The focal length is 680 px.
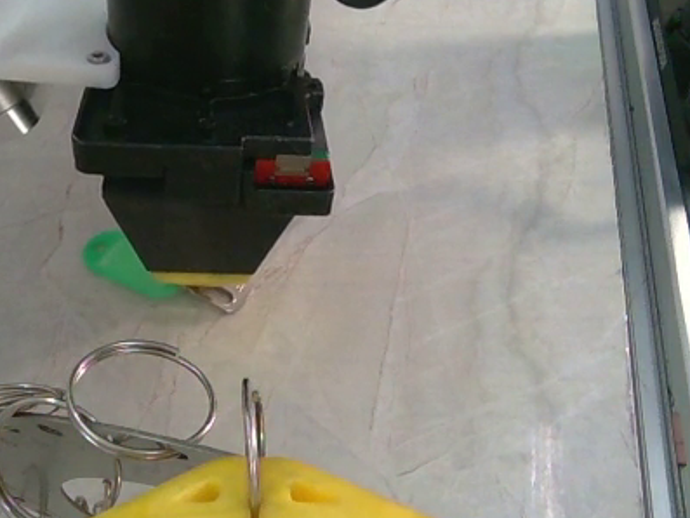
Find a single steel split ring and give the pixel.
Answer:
[252, 419]

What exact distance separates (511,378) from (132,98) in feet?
0.571

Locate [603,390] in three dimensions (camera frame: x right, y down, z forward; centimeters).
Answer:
(9.5, 4.9, 27.0)

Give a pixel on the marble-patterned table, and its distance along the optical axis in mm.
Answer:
(487, 258), 300 mm

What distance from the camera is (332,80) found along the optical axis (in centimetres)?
35.6

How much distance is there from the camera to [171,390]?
243 mm

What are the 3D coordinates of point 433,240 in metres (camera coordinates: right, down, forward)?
(0.037, -0.008, 0.301)

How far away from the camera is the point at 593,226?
319 millimetres

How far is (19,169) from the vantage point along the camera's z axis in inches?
11.56

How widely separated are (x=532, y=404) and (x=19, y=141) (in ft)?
0.817

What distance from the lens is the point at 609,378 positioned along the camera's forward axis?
274mm

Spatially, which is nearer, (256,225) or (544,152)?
(256,225)

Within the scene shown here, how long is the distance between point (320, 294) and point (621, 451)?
121 millimetres

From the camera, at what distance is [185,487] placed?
0.080m

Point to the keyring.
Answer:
[9, 452]

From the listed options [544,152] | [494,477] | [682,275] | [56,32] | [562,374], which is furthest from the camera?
[544,152]

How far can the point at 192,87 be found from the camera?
0.174 metres

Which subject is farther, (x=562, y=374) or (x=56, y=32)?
(x=562, y=374)

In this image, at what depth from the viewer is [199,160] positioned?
164 millimetres
